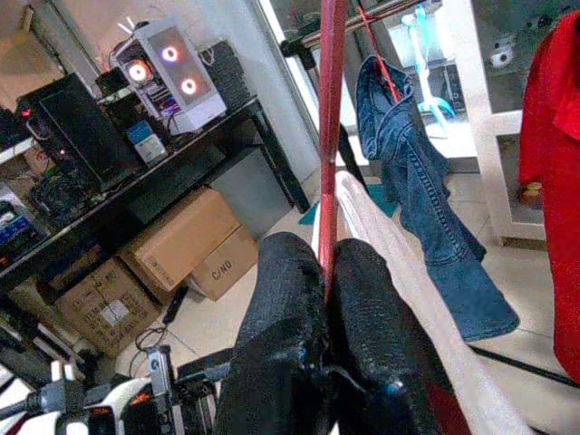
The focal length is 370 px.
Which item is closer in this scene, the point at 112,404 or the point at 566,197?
the point at 112,404

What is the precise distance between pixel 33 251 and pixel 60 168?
14.90 inches

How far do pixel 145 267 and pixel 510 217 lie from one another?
4.191ft

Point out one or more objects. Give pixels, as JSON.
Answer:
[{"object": "red hanger bar", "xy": [328, 136]}]

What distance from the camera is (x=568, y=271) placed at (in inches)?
22.23

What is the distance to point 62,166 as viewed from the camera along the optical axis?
1.382 metres

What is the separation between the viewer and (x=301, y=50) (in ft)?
2.003

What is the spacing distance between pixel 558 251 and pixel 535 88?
25.4 centimetres

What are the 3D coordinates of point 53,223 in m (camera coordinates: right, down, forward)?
(-0.855, 0.043, 1.320)

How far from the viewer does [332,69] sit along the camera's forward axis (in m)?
0.069

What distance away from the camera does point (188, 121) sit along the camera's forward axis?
1435mm

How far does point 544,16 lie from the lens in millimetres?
778

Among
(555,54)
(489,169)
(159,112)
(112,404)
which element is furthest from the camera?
(159,112)

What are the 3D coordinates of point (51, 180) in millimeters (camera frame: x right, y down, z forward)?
(-897, -116, 1369)

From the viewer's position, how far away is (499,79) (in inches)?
34.91

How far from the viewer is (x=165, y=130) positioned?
1.534 m

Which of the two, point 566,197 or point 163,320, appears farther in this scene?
point 163,320

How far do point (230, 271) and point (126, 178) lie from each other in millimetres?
563
